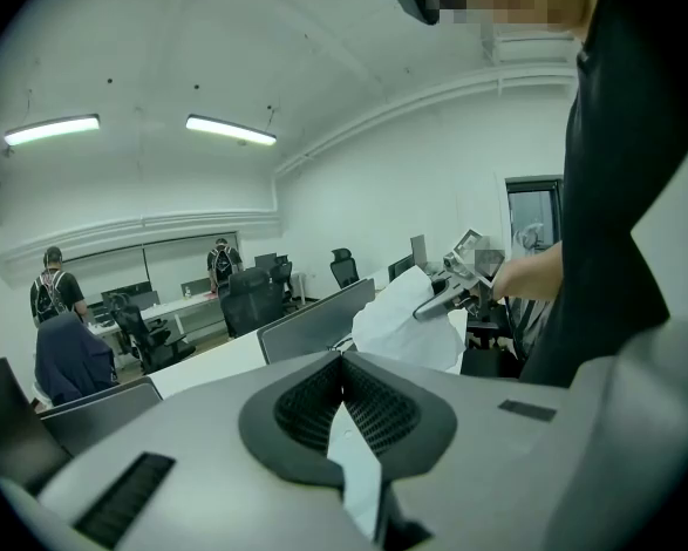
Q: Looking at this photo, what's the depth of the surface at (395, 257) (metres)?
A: Approximately 2.532 m.
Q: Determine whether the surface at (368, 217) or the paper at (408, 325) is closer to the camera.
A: That's the paper at (408, 325).
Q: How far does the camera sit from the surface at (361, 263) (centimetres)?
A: Maybe 291.7 cm.
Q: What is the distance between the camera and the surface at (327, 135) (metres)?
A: The camera is 2.263 m from the surface at (327, 135).
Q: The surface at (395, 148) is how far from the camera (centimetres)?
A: About 213.8 cm from the camera.
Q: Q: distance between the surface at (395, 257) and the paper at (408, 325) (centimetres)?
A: roughly 231.6 cm
